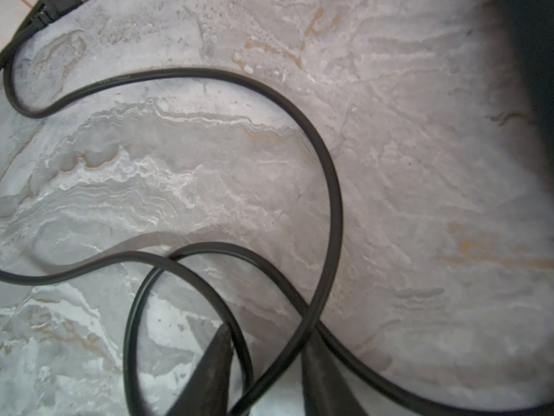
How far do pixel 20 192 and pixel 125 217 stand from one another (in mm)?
101

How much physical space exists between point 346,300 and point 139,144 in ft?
0.45

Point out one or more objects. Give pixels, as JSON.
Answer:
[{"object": "black cord", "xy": [330, 187]}]

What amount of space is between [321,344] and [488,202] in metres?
0.08

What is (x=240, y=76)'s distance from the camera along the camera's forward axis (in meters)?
0.12

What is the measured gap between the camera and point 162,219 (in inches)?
4.94

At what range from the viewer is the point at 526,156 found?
90mm

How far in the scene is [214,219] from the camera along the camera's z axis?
118 mm

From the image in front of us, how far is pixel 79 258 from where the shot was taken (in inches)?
5.39

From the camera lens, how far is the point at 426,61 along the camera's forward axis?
0.10 metres

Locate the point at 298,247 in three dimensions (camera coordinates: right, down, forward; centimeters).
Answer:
(0.9, 1.6, 10.6)

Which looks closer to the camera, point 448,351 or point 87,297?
point 448,351

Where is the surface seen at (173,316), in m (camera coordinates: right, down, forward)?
(-0.053, 0.051, 0.116)

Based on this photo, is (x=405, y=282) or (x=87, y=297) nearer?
(x=405, y=282)

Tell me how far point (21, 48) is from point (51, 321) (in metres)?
0.21

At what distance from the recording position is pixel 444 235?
0.09 meters

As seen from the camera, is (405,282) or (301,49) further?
(301,49)

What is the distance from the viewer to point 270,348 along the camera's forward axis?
10.3 cm
